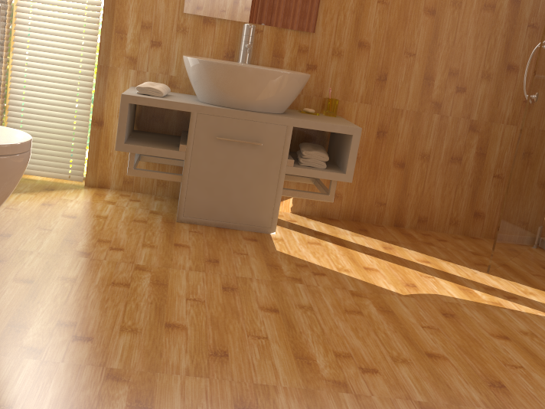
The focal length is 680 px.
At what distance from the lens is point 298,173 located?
3.25 meters

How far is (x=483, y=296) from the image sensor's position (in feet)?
9.48

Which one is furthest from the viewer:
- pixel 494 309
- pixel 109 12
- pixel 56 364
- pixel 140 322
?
pixel 109 12

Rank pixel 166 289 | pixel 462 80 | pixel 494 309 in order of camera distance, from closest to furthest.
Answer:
pixel 166 289 → pixel 494 309 → pixel 462 80

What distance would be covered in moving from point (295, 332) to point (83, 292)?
71 centimetres

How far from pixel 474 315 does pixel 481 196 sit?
1.40 m

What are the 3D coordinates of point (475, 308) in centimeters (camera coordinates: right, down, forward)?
(80, 41, 273)

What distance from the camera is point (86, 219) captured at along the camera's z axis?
9.96 ft

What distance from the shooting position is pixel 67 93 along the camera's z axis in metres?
3.52

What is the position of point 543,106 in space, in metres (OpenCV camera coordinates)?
(1.27, -0.46, 3.24)

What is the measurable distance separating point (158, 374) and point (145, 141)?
5.64 ft

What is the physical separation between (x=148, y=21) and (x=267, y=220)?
4.00 feet

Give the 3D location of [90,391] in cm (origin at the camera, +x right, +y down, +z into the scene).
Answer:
(-44, 45, 164)

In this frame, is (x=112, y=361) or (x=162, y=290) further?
(x=162, y=290)

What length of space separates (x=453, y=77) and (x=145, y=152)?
174 cm

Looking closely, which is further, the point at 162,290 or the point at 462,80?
the point at 462,80

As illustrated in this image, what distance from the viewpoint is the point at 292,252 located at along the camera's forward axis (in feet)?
10.1

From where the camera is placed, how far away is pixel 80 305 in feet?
6.96

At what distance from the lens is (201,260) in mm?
2740

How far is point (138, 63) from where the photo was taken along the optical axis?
3.52m

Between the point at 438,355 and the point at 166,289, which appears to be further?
the point at 166,289

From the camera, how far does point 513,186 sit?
3148mm

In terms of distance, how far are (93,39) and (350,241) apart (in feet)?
5.52
